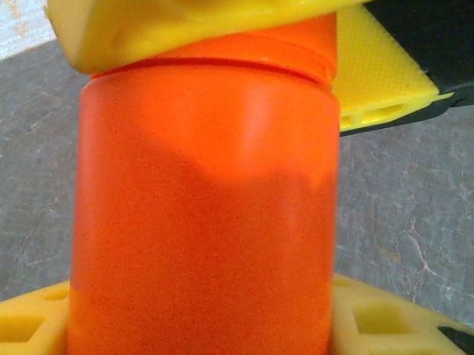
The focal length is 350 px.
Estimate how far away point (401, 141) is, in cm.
42.2
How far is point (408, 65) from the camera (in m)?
0.076
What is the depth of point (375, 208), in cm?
34.9
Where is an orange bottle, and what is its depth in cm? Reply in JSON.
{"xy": [209, 138], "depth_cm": 5.4}
